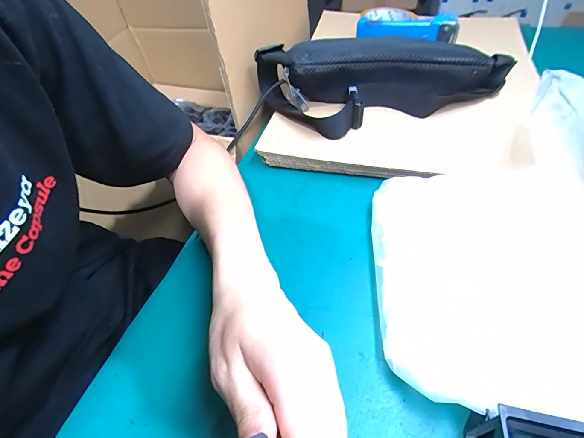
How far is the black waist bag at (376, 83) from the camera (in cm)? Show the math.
Opposite edges: (260, 90), (516, 62)
Physical span ~ 36.4 cm
Span in the image = sqrt((516 - 260)**2 + (90 - 62)**2) = 258 px
Focal length ~ 330 px
Depth = focal length * physical span / span in the image = 330 * 36.4 / 258 = 46.6 cm
